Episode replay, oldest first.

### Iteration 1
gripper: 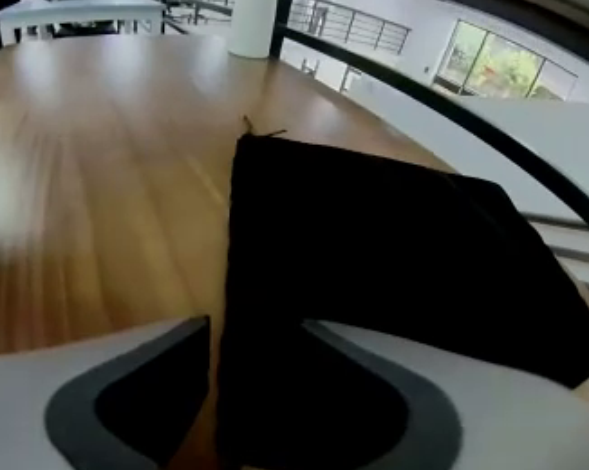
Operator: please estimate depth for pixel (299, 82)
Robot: 18.5 in.
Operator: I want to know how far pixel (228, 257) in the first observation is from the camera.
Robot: 6.9 in.

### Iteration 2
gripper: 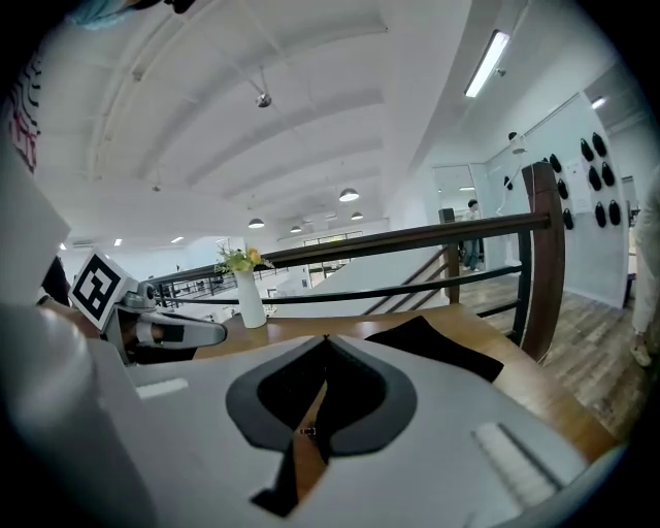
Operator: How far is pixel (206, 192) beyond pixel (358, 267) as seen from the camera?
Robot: 85.7 in.
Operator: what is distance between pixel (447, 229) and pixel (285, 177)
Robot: 198.5 in.
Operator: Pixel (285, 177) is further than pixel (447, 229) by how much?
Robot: 157.4 in.
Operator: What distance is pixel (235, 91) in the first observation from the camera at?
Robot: 14.4 in.
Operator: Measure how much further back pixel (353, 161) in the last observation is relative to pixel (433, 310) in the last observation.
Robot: 144.9 in.
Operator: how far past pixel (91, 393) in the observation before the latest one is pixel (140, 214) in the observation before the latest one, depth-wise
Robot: 4.8 in.
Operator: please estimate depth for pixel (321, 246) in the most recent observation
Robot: 27.1 in.
